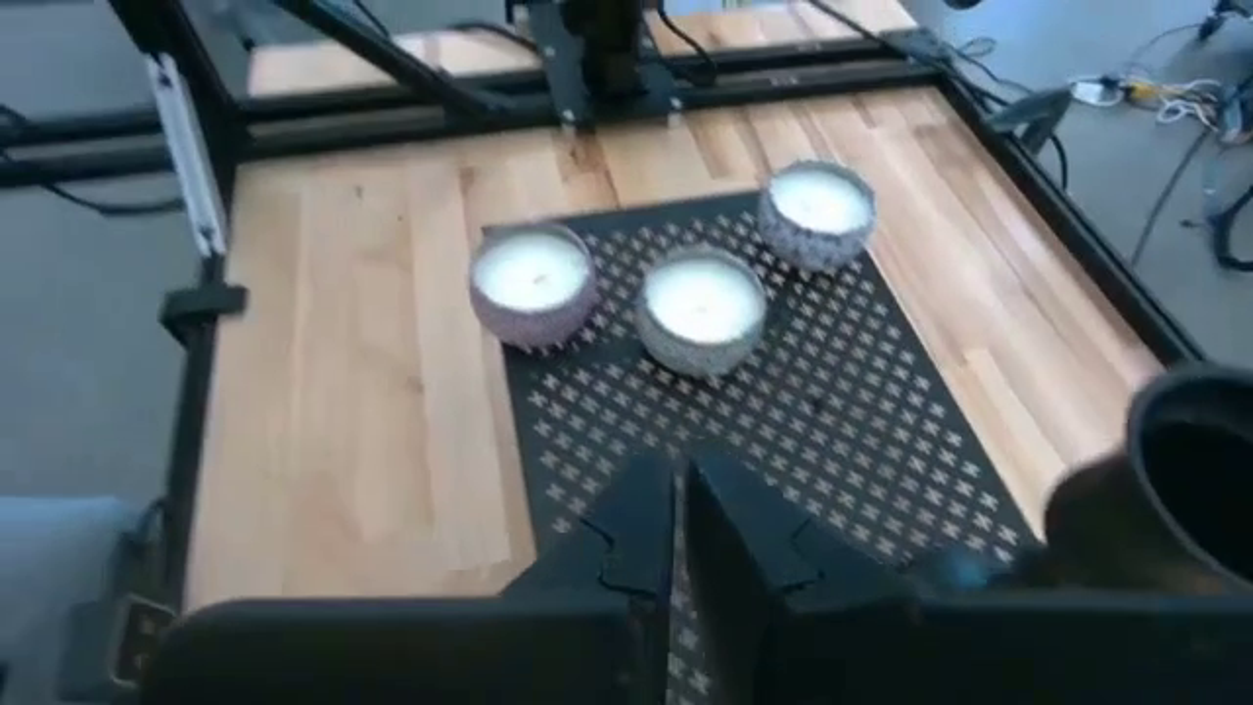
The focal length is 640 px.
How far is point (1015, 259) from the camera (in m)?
0.56
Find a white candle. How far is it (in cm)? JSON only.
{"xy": [533, 267], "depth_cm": 31.2}
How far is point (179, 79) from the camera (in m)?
0.50
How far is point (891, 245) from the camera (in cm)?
56.4
